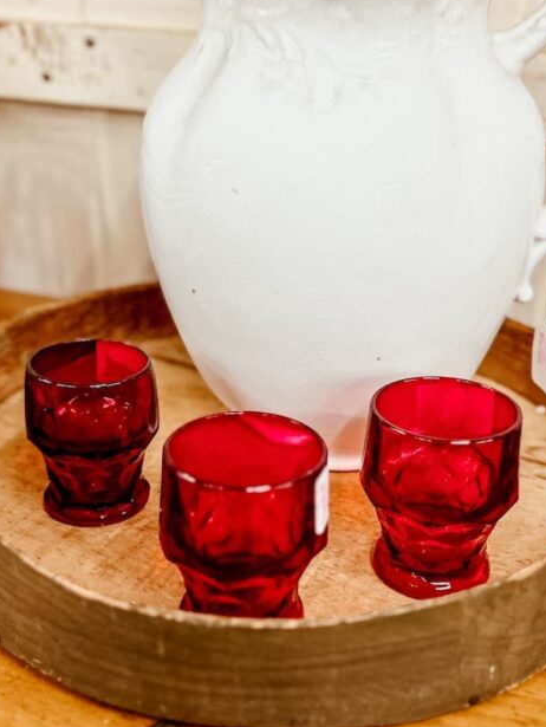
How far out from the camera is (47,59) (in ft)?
2.89

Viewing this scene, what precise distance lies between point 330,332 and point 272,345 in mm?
36

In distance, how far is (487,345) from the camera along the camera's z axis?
2.06 ft

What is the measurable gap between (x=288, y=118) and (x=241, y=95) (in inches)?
1.3

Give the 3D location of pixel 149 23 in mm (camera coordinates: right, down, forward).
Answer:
(-103, -283, 841)

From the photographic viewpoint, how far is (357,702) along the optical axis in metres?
0.45

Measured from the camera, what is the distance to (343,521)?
1.97 feet

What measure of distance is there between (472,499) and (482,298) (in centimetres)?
12

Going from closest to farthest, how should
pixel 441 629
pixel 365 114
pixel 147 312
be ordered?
1. pixel 441 629
2. pixel 365 114
3. pixel 147 312

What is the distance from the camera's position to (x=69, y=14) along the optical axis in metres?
0.87

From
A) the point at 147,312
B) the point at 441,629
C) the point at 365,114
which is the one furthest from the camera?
the point at 147,312

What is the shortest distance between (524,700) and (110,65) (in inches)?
24.3

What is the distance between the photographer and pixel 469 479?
525 mm

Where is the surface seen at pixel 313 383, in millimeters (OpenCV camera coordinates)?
(24, 12, 589)

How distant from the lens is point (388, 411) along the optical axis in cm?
55

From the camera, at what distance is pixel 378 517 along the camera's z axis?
0.55 meters

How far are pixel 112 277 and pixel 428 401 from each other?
468mm

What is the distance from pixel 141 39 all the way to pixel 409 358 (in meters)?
0.41

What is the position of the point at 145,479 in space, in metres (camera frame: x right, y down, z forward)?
(-0.08, 0.07, 0.64)

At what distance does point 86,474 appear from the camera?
0.59 meters

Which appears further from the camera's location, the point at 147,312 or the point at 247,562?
the point at 147,312

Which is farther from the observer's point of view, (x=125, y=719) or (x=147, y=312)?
(x=147, y=312)
